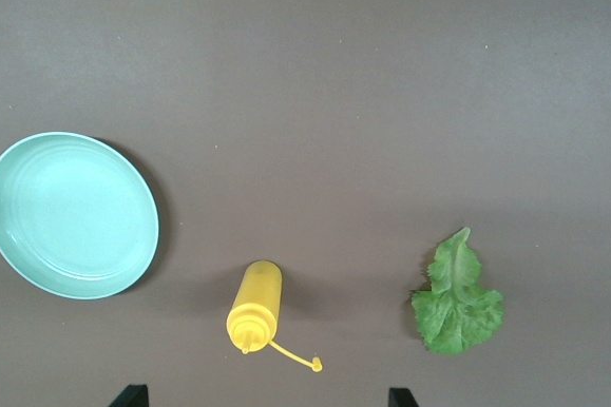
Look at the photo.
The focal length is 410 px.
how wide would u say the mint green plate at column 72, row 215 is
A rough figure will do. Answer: 20 centimeters.
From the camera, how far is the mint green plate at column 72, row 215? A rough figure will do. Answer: 49 centimeters.
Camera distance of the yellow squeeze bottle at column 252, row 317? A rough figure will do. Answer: 37 centimeters.
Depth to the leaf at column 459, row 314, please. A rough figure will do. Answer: 52 centimeters.
